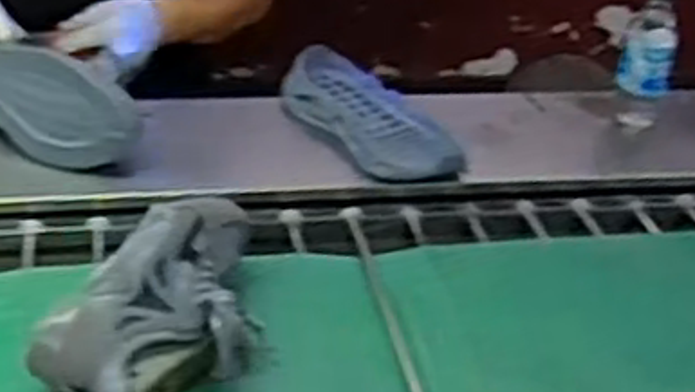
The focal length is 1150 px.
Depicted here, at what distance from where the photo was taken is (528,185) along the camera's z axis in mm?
1405

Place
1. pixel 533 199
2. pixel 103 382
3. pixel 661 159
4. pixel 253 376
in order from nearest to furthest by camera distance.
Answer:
pixel 103 382
pixel 253 376
pixel 533 199
pixel 661 159

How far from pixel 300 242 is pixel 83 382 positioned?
0.36m

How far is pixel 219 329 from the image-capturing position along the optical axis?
102.6 cm

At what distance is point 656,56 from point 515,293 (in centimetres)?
40.3

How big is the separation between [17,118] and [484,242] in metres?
0.54

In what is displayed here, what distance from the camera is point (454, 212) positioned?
1.34 m

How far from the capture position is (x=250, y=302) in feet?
3.78

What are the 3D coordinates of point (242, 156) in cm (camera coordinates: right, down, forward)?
(-12.9, -4.9, 142.9)

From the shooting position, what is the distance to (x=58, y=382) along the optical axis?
3.182 ft

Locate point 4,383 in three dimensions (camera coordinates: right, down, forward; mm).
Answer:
(-296, 161, 1017)

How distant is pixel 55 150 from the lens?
1.27 metres

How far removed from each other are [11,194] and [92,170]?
0.304 ft

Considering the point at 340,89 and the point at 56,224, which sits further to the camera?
the point at 340,89

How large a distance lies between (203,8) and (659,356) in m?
0.80

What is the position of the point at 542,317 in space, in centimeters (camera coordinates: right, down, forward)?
(20.5, 12.7, 122.2)

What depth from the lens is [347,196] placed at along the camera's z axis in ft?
4.43

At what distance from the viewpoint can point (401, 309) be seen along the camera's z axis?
1172 millimetres

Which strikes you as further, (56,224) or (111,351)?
(56,224)

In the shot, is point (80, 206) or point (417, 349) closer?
point (417, 349)

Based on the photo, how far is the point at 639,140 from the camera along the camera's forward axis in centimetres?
153.2

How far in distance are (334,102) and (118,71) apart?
264 mm

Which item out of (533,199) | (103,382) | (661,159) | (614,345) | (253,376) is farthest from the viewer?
(661,159)
